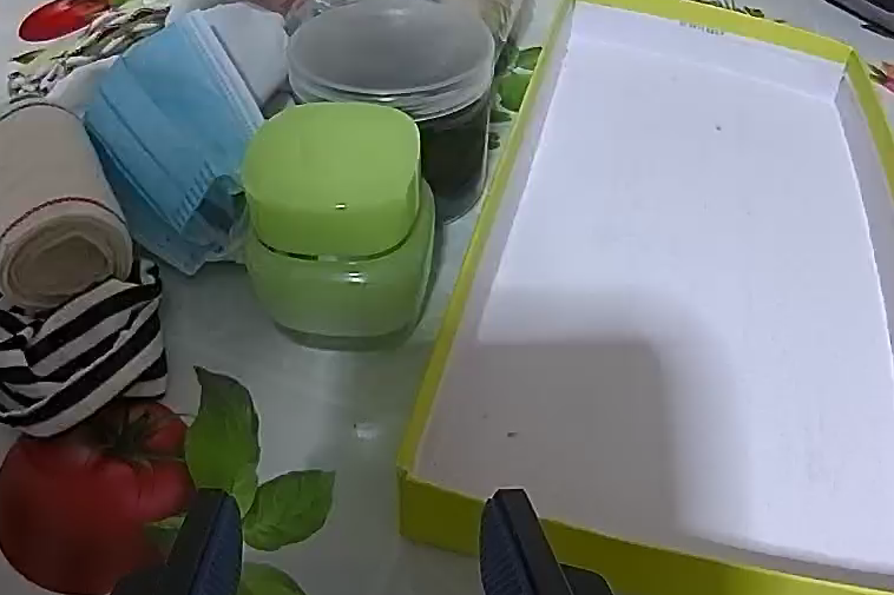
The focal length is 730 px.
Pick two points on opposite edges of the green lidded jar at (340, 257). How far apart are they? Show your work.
Real size ≈ 7.2 cm
Opposite edges: (335, 102), (344, 347)
Size in pixels = √((344 − 335)² + (347 − 102)²) = 245 px
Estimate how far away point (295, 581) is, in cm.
17.8
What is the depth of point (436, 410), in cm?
20.5
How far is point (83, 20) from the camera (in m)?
0.41
